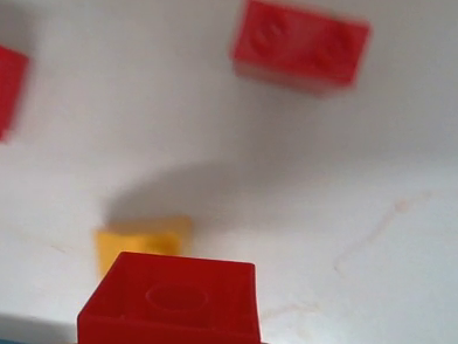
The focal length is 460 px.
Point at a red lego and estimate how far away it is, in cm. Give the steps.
Location: (310, 50)
Endpoints: (238, 34), (359, 62)
Span in the image = √((359 - 238)² + (62 - 34)²) = 124 px
True span ≈ 3.0 cm
Distance from the camera = focal length · true span / span in the image = 460 · 3.0 / 124 = 11.1 cm
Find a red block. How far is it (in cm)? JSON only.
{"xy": [169, 325], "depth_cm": 7.8}
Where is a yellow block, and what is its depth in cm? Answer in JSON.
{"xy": [159, 236], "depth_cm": 14.2}
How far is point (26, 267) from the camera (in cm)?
17.8
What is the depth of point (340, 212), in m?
0.15
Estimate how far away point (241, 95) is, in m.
0.15
